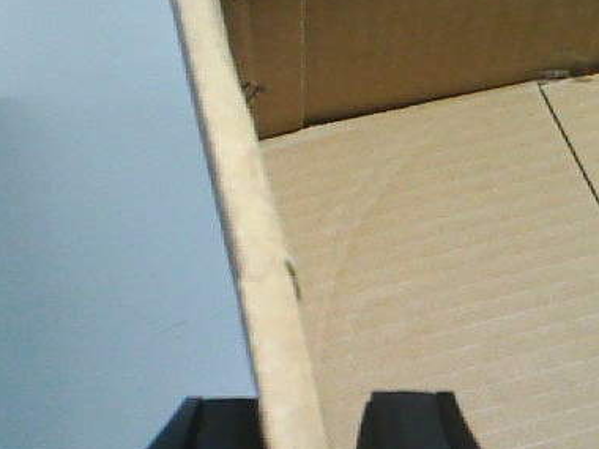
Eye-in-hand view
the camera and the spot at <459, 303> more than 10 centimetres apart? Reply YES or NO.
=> YES.
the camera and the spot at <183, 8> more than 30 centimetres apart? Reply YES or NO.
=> NO.
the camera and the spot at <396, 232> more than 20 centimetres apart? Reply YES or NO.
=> YES.
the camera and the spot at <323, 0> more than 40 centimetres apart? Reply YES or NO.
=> NO.
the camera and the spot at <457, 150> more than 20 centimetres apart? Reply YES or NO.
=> YES.
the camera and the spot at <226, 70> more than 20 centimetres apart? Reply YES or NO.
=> NO.
